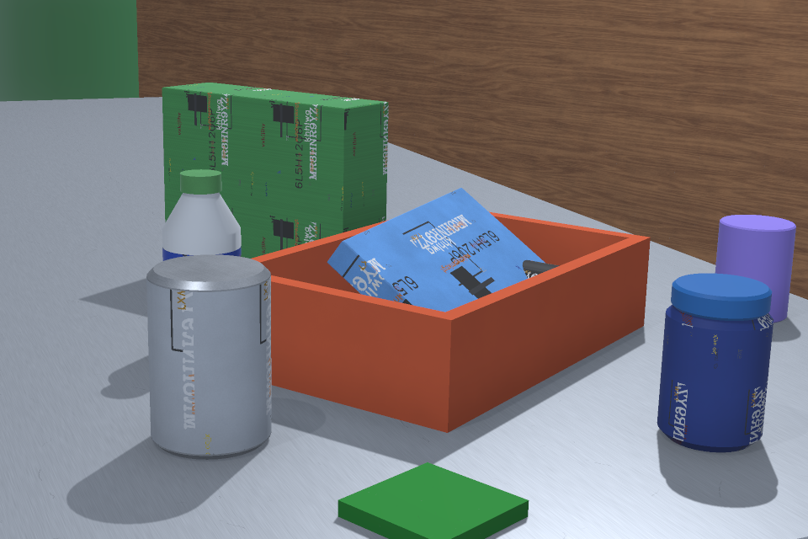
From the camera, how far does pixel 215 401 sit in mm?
753

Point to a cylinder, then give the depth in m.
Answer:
(759, 254), 1.055 m

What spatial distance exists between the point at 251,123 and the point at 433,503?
1.631 feet

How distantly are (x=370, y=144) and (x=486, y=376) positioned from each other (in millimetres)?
297

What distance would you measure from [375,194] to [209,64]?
4.999 metres

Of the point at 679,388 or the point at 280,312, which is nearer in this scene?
the point at 679,388

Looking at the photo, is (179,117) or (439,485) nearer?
(439,485)

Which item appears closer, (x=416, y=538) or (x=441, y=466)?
(x=416, y=538)

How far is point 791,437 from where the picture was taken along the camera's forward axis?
82.3 centimetres

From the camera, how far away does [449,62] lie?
504.1 cm

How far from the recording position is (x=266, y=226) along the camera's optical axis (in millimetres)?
1108

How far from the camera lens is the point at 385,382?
0.838 metres

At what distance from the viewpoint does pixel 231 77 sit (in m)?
5.855

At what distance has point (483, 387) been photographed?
2.776ft

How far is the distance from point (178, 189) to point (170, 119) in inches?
2.49

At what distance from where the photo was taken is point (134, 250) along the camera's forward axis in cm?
126.8

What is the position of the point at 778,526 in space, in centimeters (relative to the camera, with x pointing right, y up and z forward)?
(20.4, -14.0, 69.5)

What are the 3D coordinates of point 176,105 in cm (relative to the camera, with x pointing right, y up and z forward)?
(-20.3, 14.6, 114.2)
